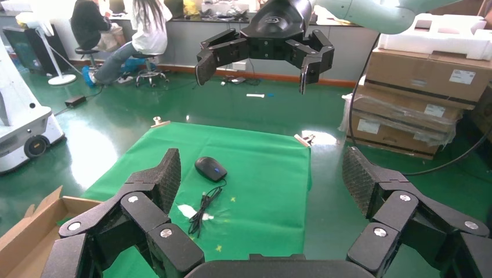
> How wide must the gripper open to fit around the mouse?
around 5.9 centimeters
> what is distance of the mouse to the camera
around 71.6 centimeters
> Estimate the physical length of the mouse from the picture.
around 9.2 centimeters
